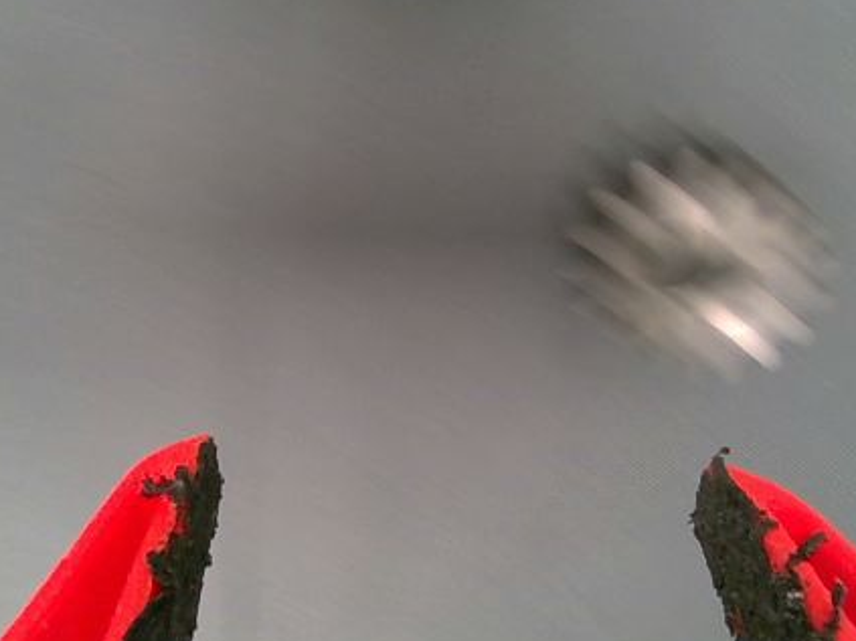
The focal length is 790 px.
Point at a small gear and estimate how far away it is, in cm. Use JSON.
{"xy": [709, 259], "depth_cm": 17.8}
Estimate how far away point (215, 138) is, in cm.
16.6
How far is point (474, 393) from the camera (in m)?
0.200
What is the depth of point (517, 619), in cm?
24.8
